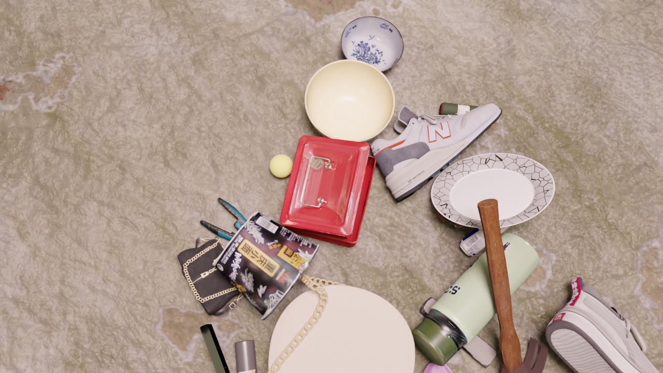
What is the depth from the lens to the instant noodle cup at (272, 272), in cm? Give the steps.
Edge pixels: (318, 247), (261, 318)
Real size parallel to the image plane ≈ 13.6 cm
Size in pixels = √((318 - 261)² + (318 - 247)²) = 91 px
Focal length ≈ 480 px
Distance from the camera = focal length · real size / size in pixels = 480 · 13.6 / 91 = 71.7 cm
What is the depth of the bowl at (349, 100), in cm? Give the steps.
Edge pixels: (303, 100), (395, 100)
Real size parallel to the image plane ≈ 15.8 cm
Size in pixels = 395 - 303 = 92 px
Distance from the camera = focal length · real size / size in pixels = 480 · 15.8 / 92 = 82.4 cm
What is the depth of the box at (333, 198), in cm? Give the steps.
Edge pixels: (344, 140), (318, 239)
Real size parallel to the image plane ≈ 16.9 cm
Size in pixels = √((344 - 318)² + (239 - 140)²) = 102 px
Distance from the camera = focal length · real size / size in pixels = 480 · 16.9 / 102 = 79.5 cm
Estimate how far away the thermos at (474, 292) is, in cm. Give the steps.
Edge pixels: (417, 348), (533, 247)
Real size parallel to the image plane ≈ 23.8 cm
Size in pixels = √((533 - 417)² + (348 - 247)²) = 154 px
Distance from the camera = focal length · real size / size in pixels = 480 · 23.8 / 154 = 74.2 cm
